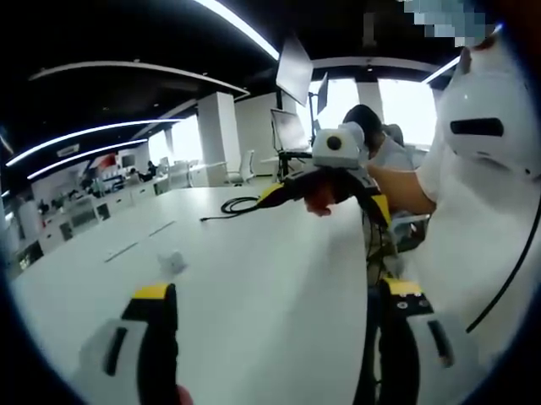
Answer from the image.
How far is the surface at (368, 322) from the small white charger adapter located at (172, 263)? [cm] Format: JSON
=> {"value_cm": 33.7}
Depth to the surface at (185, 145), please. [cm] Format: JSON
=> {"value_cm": 518.0}
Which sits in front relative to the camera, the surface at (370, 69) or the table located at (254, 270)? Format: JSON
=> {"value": "table located at (254, 270)"}
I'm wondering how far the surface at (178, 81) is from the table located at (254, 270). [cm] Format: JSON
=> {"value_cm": 418.8}
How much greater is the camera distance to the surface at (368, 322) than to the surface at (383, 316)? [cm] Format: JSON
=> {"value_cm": 9.8}
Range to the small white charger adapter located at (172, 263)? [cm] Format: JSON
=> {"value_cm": 28.2}
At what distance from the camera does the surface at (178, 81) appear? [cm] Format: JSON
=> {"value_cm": 272.3}
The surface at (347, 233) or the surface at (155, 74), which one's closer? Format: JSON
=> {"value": "surface at (347, 233)"}
